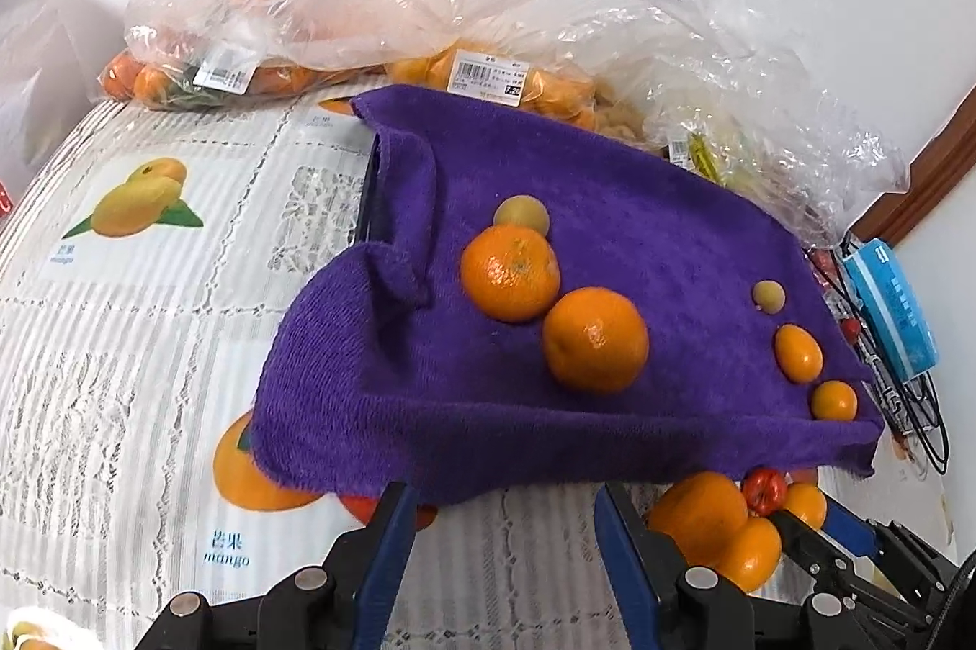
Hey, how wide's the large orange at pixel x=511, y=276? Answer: About 41 millimetres across.
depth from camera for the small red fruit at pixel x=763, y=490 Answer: I'd say 188 millimetres.
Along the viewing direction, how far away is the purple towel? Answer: Depth: 164 millimetres.
